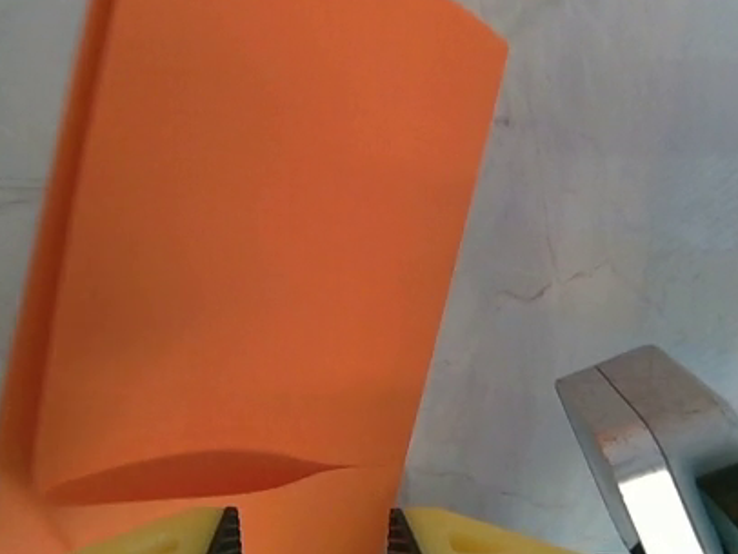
**Need depth of the spot at (77, 209) from the camera.
A) 0.101 meters B) 0.066 meters**
A

**From this vantage point, how far off is the spot at (122, 313)?
A) 0.437 meters B) 0.275 meters C) 0.173 meters D) 0.109 meters**
D

**What's the camera's distance to the folded paper at (264, 235)?
A) 0.129 meters B) 0.195 meters**
A

**distance camera the spot at (40, 29)
A) 0.093 meters B) 0.011 meters C) 0.046 meters D) 0.023 meters**
A

**How long would a straight line from the spot at (40, 29) to the folded paper at (264, 235) be?
A) 0.102 meters B) 0.051 meters C) 0.202 meters**
B

**How far from the camera would you say the spot at (502, 64) is?
A) 0.350 meters B) 0.180 meters**
B

